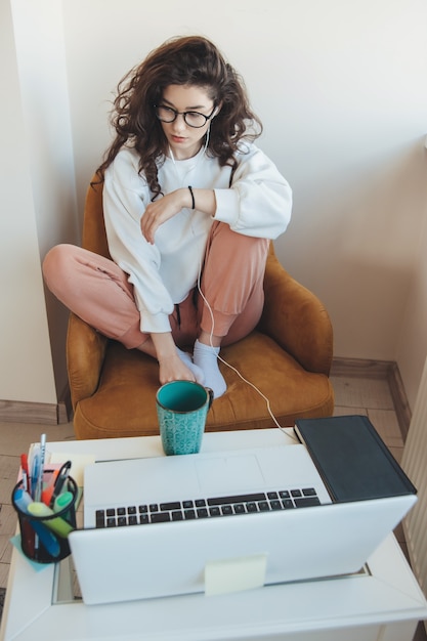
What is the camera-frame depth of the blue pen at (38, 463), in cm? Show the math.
Edges: (41, 434), (35, 501)
Physical size parallel to the image plane ≈ 10.1 cm
Size in the image = √((41 − 35)² + (501 − 434)²) = 67 px
Focal length ≈ 530 px
Depth = focal length × physical size ÷ size in the image = 530 × 10.1 ÷ 67 = 79.9 cm
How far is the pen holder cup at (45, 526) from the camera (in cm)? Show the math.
Edges: (68, 476), (68, 556)
Physical size parallel to the image plane ≈ 11.4 cm
Size in the image = 556 − 476 = 80 px
Depth = focal length × physical size ÷ size in the image = 530 × 11.4 ÷ 80 = 75.5 cm
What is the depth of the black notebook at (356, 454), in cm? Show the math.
Edges: (296, 422), (416, 494)
Physical size parallel to the image plane ≈ 23.5 cm
Size in the image = √((416 − 296)² + (494 − 422)²) = 140 px
Depth = focal length × physical size ÷ size in the image = 530 × 23.5 ÷ 140 = 89.0 cm
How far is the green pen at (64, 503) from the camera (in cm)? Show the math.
Edges: (53, 509), (73, 494)
Physical size parallel to the image plane ≈ 3.6 cm
Size in the image = √((73 − 53)² + (509 − 494)²) = 25 px
Depth = focal length × physical size ÷ size in the image = 530 × 3.6 ÷ 25 = 76.3 cm
